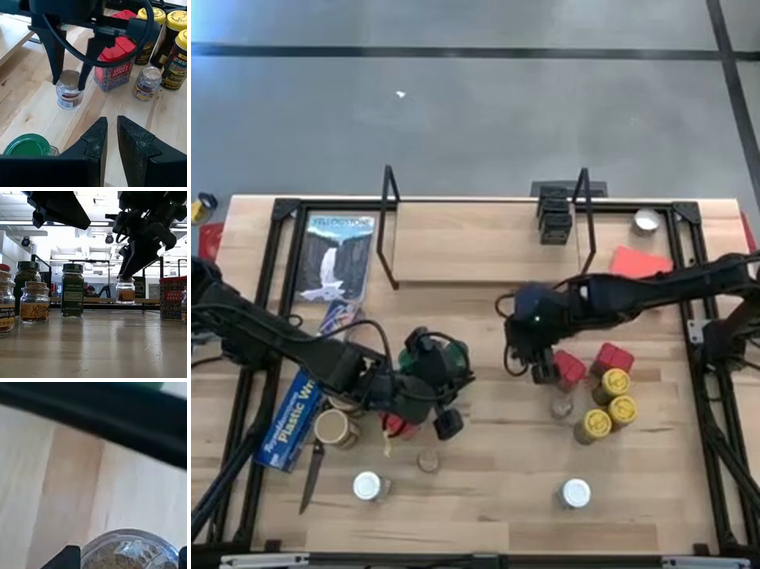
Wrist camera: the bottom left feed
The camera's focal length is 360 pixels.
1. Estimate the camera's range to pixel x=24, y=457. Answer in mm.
204 millimetres
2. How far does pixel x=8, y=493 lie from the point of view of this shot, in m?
0.198 metres
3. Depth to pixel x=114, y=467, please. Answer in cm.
20.4 centimetres
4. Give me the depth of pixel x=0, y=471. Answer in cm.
20.1 centimetres
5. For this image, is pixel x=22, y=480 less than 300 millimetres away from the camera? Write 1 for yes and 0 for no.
1
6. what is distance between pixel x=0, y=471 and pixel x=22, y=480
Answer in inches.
0.5 inches
